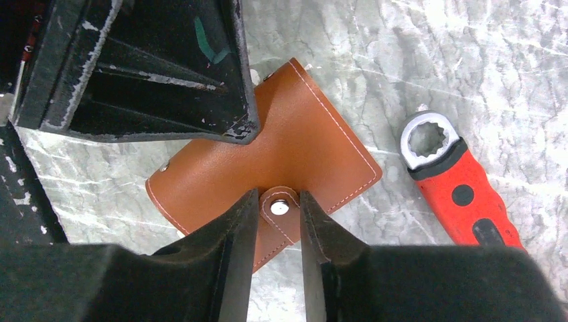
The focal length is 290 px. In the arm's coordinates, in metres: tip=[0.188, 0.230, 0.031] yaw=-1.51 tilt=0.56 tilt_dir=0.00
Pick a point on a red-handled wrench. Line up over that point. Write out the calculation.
Red-handled wrench: at (448, 174)
Going straight down, the gripper lands at: (278, 196)
Error right in the image ≈ 0.095 m
Error up in the image ≈ 0.006 m
Image right, in the arm's axes = (cos(yaw), sin(yaw)) = (cos(-1.51), sin(-1.51)) = (0.061, -0.998)
Image up, in the arm's axes = (-sin(yaw), cos(yaw)) = (0.998, 0.061)
Move = error right * image right + error up * image up = 0.095 * (0.061, -0.998) + 0.006 * (0.998, 0.061) = (0.012, -0.094) m
Target = tip + move = (0.188, 0.230) + (0.012, -0.094) = (0.200, 0.136) m
Length of the move = sqrt(0.012^2 + (-0.094)^2) = 0.095 m
Already lined up (within 0.02 m)? 0.095 >= 0.02, so no
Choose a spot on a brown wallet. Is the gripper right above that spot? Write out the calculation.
Brown wallet: at (306, 154)
Going straight down, the gripper lands at: (278, 196)
Error right in the image ≈ 0.014 m
Error up in the image ≈ 0.021 m
Image right, in the arm's axes = (cos(yaw), sin(yaw)) = (cos(-1.51), sin(-1.51)) = (0.061, -0.998)
Image up, in the arm's axes = (-sin(yaw), cos(yaw)) = (0.998, 0.061)
Move = error right * image right + error up * image up = 0.014 * (0.061, -0.998) + 0.021 * (0.998, 0.061) = (0.022, -0.013) m
Target = tip + move = (0.188, 0.230) + (0.022, -0.013) = (0.210, 0.217) m
Length of the move = sqrt(0.022^2 + (-0.013)^2) = 0.026 m
Lined up (within 0.02 m)? 0.026 >= 0.02, so no
